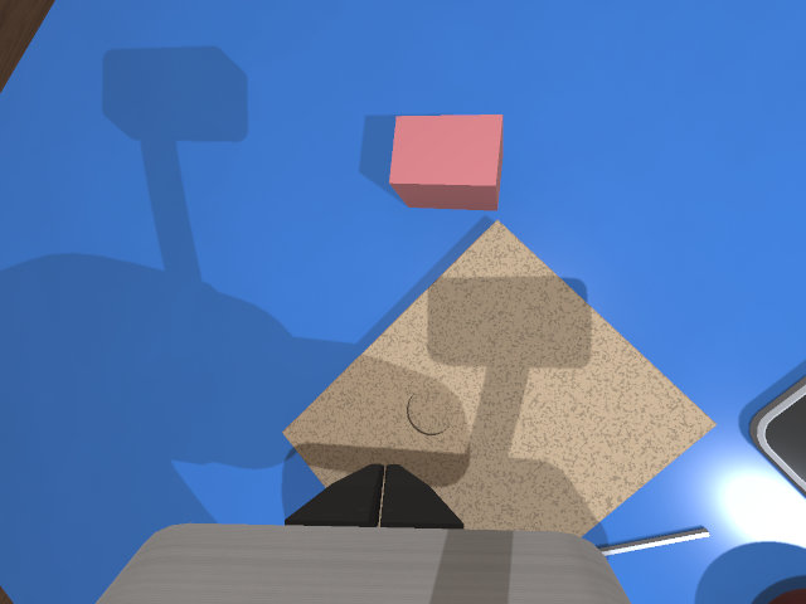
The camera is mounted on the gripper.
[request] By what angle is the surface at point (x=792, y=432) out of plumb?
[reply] Approximately 90°.
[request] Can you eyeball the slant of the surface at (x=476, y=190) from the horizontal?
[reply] Approximately 89°.
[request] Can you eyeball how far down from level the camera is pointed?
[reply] Approximately 76°.
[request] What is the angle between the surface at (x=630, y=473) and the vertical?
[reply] Approximately 90°.
